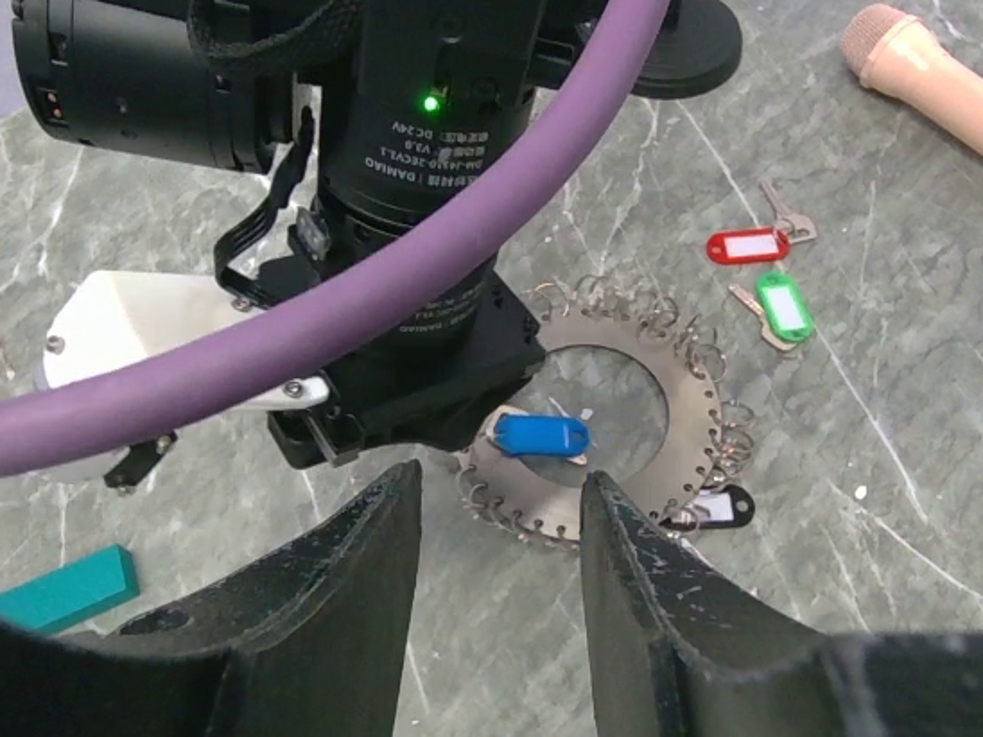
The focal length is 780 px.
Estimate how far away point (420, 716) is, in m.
0.341
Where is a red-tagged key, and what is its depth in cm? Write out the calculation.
Location: (738, 246)
Endpoints: (707, 249), (787, 243)
Span in the image = √((787 - 707)² + (249 - 243)²) = 80 px
True span ≈ 4.8 cm
Depth = focal length × true span / span in the image = 780 × 4.8 / 80 = 46.8 cm
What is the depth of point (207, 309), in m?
0.249
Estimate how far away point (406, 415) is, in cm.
25.3
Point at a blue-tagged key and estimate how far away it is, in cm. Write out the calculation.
Location: (526, 434)
Endpoints: (492, 435), (587, 435)
Span in the image = 587 - 492 = 95 px
True span ≈ 4.9 cm
Depth = focal length × true span / span in the image = 780 × 4.9 / 95 = 40.2 cm
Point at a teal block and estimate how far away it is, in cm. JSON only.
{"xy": [94, 583], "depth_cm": 36.4}
